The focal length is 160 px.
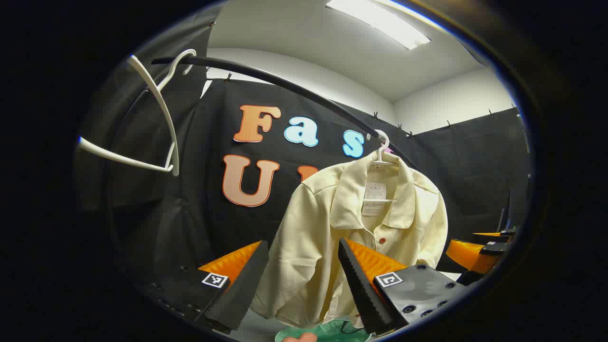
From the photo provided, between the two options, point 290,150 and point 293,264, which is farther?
point 290,150

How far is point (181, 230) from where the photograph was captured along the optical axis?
0.624 metres

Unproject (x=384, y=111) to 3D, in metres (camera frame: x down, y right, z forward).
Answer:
(-1.065, 1.224, 1.918)

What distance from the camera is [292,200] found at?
0.335m

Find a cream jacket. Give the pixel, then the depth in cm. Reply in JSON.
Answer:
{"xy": [342, 228], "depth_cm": 28.2}

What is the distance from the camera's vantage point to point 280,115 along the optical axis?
0.943 metres

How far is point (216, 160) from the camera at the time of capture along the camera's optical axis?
797 millimetres

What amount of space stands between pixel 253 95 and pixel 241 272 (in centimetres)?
116.5

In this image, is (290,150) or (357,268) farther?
(290,150)

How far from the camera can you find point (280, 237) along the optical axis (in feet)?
1.022

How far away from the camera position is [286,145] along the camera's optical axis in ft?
2.996

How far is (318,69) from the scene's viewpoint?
5.133 ft

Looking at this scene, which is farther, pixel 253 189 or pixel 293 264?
pixel 253 189

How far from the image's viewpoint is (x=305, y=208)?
319mm

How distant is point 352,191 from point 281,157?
0.658m

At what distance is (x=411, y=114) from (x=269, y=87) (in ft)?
7.136

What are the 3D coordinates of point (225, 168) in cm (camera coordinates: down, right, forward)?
(-2.9, -45.2, 80.2)

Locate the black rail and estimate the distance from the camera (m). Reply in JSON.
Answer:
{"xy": [285, 85], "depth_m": 0.196}

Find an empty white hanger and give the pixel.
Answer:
(152, 128)

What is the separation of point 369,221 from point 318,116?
2.938 feet
